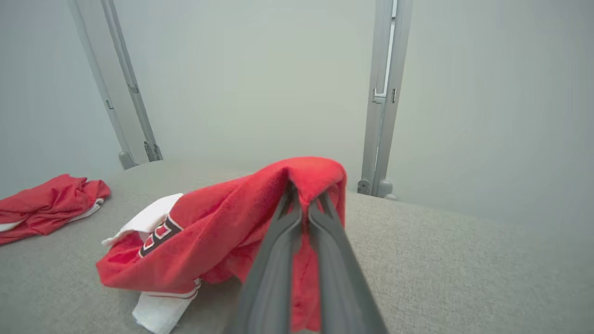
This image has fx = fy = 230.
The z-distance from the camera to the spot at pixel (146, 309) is 201 mm.
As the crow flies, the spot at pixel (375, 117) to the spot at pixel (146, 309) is 600 mm.
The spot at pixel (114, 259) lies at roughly 198 mm from the camera.
